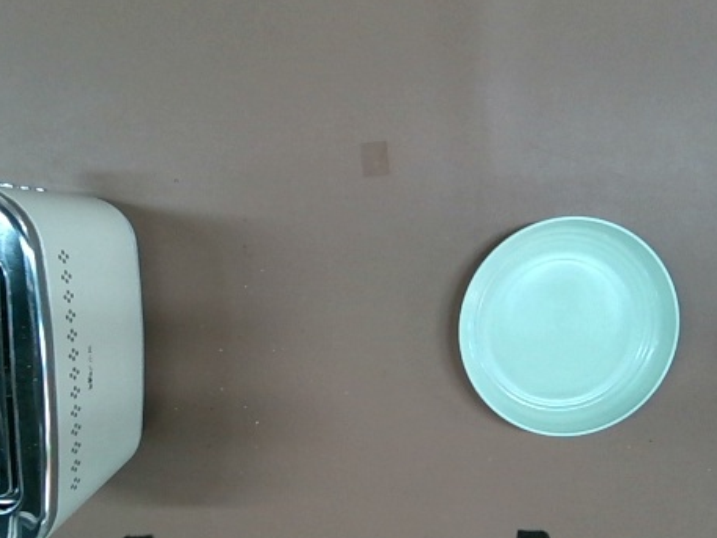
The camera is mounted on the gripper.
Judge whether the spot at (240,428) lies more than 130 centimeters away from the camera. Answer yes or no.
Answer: No
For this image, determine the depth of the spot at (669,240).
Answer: 55.2 centimeters
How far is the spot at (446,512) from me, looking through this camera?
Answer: 57.1 centimeters
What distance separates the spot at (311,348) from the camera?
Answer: 56.2 centimeters
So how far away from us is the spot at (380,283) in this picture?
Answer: 55.7 centimeters
